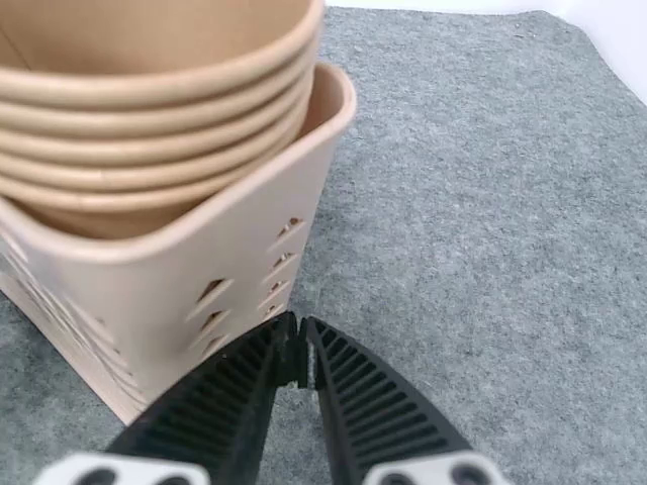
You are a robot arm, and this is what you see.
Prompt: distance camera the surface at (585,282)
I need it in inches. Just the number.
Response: 11.8

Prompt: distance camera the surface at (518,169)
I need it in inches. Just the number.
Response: 14.0

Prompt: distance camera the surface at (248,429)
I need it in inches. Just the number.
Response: 3.5

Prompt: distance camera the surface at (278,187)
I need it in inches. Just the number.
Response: 3.7

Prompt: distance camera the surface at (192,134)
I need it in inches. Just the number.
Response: 2.8

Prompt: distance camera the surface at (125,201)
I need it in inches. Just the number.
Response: 2.9

